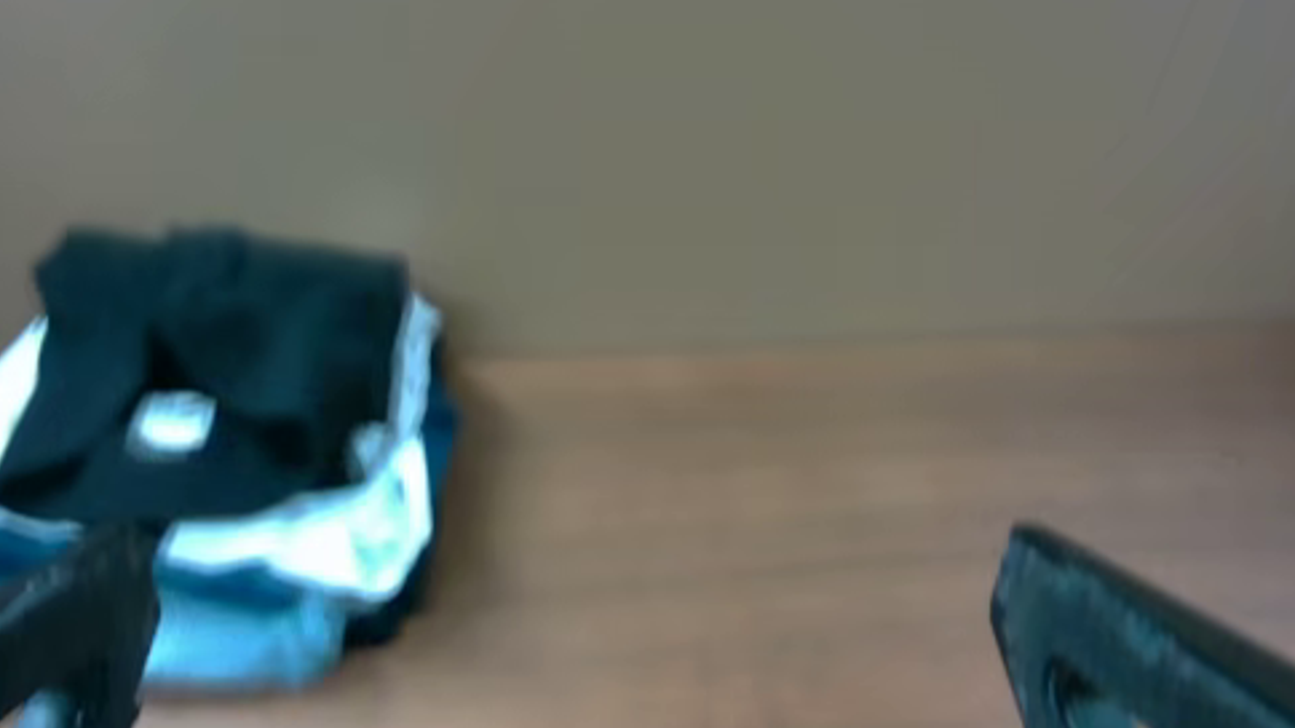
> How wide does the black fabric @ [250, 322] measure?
18.2 cm
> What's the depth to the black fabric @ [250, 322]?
45.2 cm
